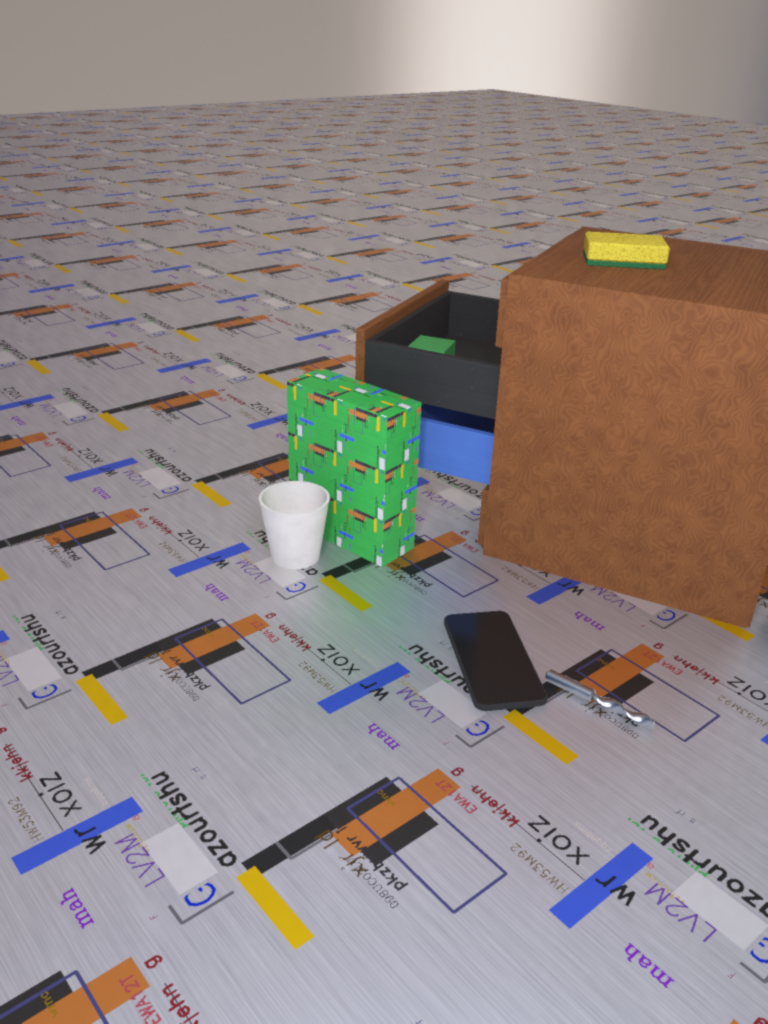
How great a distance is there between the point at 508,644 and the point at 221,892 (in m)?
0.408

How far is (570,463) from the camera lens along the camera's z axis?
1.063 metres

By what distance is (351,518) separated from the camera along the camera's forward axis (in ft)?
3.756

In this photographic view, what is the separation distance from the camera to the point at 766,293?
3.160 feet

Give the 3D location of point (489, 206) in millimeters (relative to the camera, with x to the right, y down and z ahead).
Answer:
(347, -1006, 3068)

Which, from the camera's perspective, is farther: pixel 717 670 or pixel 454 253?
pixel 454 253

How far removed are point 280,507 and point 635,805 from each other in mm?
552

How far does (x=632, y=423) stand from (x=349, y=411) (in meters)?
0.317

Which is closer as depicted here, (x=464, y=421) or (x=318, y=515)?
(x=318, y=515)

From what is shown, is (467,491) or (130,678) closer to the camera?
(130,678)

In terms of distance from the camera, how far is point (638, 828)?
0.795 metres

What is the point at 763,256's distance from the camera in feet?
3.615

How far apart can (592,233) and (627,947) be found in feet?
2.449

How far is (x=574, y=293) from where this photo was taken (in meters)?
0.976

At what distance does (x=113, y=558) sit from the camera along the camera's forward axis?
3.743 feet

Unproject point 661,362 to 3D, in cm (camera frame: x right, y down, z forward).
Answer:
(28.8, -15.5, 96.6)

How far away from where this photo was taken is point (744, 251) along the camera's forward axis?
3.677ft

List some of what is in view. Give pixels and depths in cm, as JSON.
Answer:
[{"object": "cup", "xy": [294, 529], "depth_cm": 109.3}, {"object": "phone", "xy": [494, 661], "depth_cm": 97.4}]
